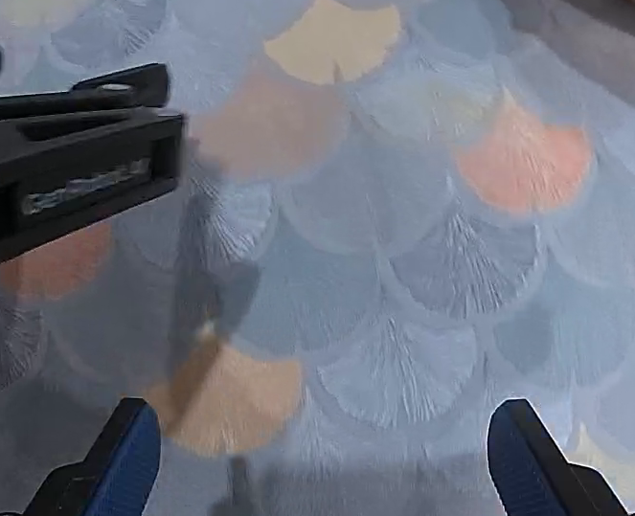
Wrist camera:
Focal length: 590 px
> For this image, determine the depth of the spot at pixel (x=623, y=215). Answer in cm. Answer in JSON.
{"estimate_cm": 20.7}
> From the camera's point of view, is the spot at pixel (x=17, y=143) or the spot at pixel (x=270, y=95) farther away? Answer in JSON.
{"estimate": "spot at pixel (x=270, y=95)"}
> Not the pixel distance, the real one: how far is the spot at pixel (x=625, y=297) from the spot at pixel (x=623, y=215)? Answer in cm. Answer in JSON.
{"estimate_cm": 3.2}
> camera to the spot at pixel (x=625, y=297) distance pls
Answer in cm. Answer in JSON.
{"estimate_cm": 20.1}
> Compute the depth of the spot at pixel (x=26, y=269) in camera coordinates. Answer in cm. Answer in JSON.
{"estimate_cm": 22.5}
